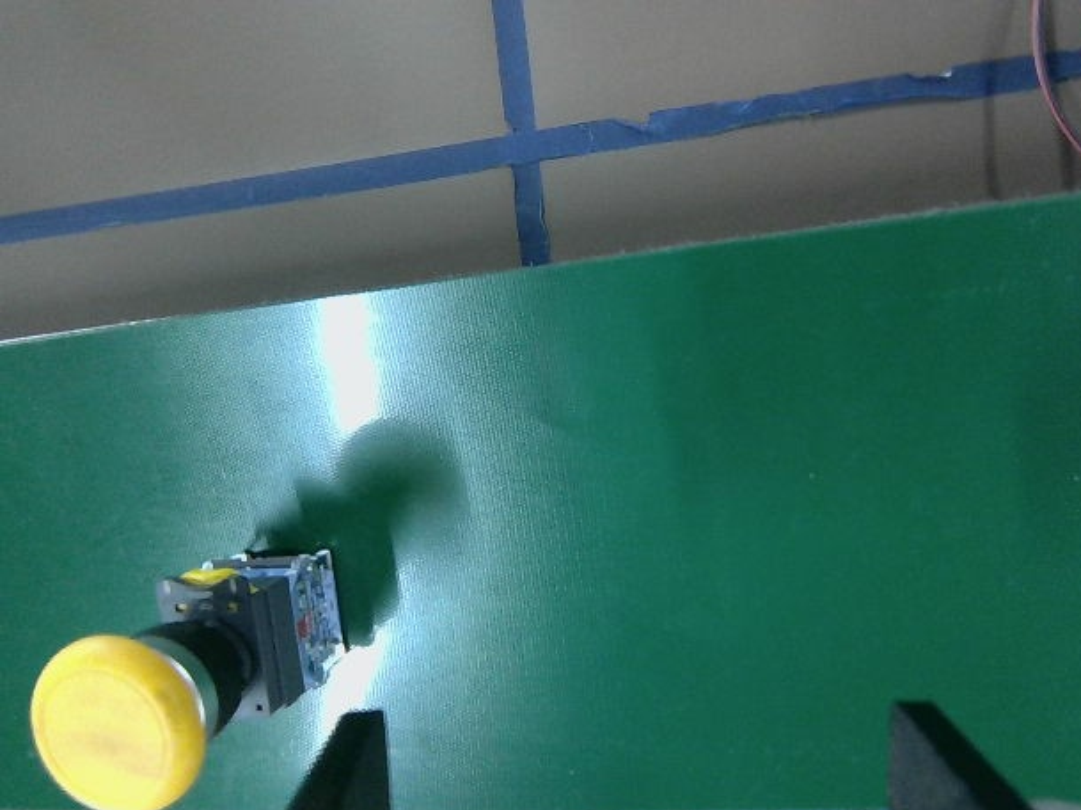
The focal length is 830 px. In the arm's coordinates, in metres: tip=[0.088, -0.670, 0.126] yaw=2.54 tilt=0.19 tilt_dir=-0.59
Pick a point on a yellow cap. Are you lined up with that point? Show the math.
Yellow cap: at (116, 709)
Going straight down, the gripper lands at: (658, 619)
Gap right in the image ≈ -0.112 m
Gap up in the image ≈ -0.003 m
Image right, in the arm's axes = (cos(yaw), sin(yaw)) = (cos(2.54), sin(2.54)) = (-0.824, 0.566)
Image up, in the arm's axes = (-sin(yaw), cos(yaw)) = (-0.566, -0.824)
Move = gap right × image right + gap up × image up = -0.112 × (-0.824, 0.566) + (-0.003) × (-0.566, -0.824) = (0.094, -0.061) m
Target = tip + move = (0.088, -0.670) + (0.094, -0.061) = (0.182, -0.731) m
Distance to move = √(0.094² + (-0.061)²) = 0.112 m
Lined up (within 0.02 m)? 0.112 ≥ 0.02, so no
